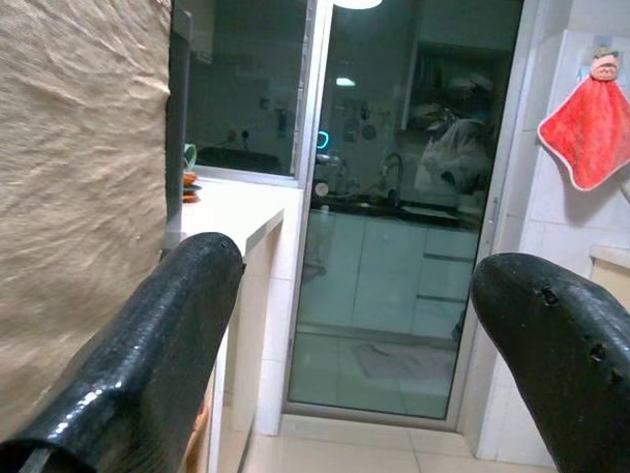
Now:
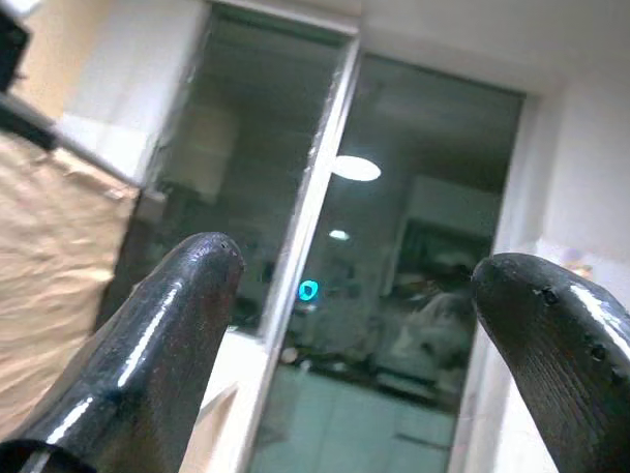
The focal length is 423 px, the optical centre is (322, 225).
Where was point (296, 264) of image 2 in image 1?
[312, 108]
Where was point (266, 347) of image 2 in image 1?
[296, 191]
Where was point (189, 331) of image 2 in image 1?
on the gripper
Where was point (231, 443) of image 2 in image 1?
[280, 278]
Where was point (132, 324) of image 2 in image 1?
on the gripper
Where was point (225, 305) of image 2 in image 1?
on the gripper
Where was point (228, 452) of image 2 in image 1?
[279, 285]
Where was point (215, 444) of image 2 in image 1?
[267, 280]
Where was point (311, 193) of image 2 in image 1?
[317, 30]
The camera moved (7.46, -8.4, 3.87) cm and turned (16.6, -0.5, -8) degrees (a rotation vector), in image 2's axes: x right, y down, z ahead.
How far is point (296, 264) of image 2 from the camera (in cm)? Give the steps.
Match in image 1: (312, 108)
Lens distortion: small
With the camera's turn undone = (312, 108) rotated by (-16.6, 0.5, 8) degrees = (323, 233)
Parallax in y = 233 - 264 = -31 px
Pixels from centre = 233 - 225 = 8 px
Depth = (focal length · move down - pixels from centre · move ahead) / parallax = (423 · (-8.4) - 8 · 3.87) / (-31) = (-3553.2 - 30.96) / (-31) = -3584.16 / (-31) = 115.6 cm
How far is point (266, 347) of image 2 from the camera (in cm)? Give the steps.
Match in image 1: (296, 191)
Lens distortion: small
With the camera's turn undone = (296, 191) rotated by (-16.6, 0.5, 8) degrees = (296, 311)
Parallax in y = 311 - 347 = -36 px
Pixels from centre = 311 - 225 = 86 px
Depth = (focal length · move down - pixels from centre · move ahead) / parallax = (423 · (-8.4) - 86 · 3.87) / (-36) = (-3553.2 - 332.82) / (-36) = -3886.02 / (-36) = 107.9 cm
